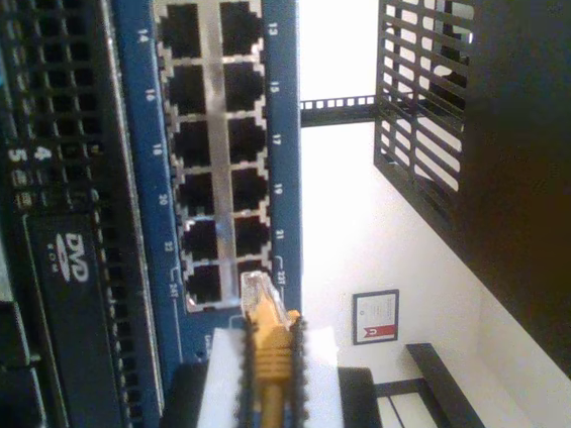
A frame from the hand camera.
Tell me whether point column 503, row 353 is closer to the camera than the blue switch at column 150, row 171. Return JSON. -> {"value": false}
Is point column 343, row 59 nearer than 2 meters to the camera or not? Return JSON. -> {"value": false}
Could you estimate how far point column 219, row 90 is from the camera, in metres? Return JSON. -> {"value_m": 0.156}
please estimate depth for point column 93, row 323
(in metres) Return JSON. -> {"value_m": 0.163}
